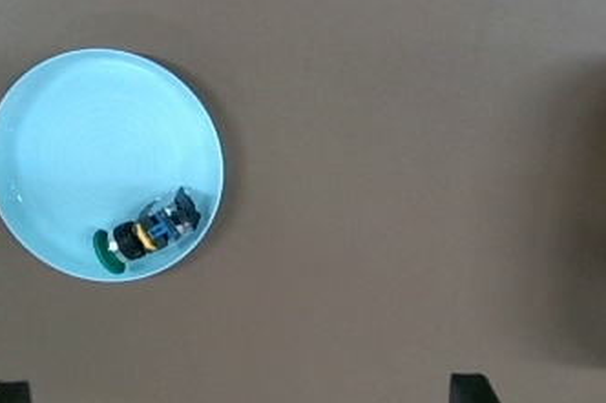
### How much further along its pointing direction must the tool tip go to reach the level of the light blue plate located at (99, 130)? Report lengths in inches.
Roughly 15.5 inches ahead of the tips.

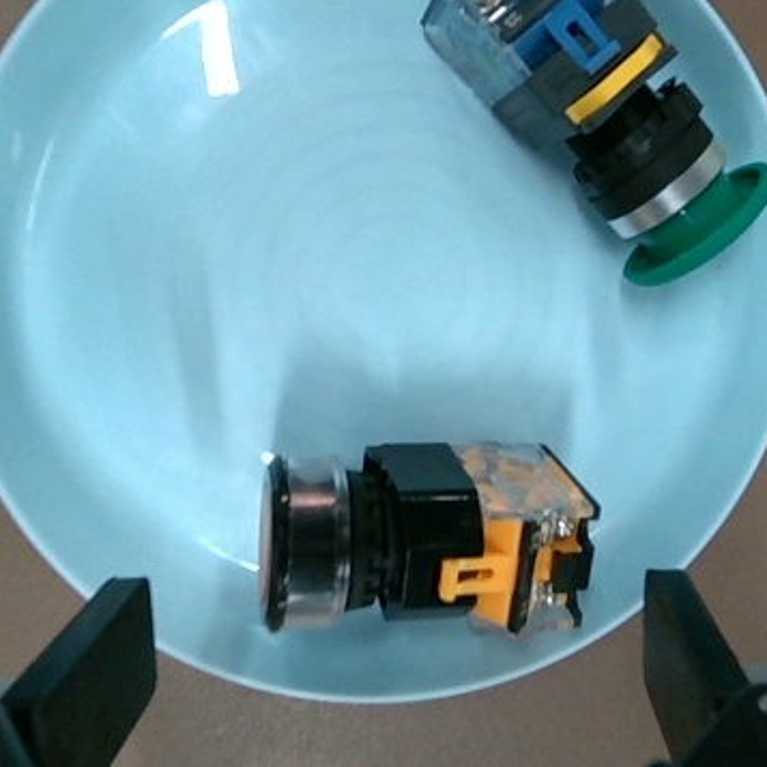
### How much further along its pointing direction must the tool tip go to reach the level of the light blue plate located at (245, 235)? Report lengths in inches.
Roughly 1.3 inches ahead of the tips.

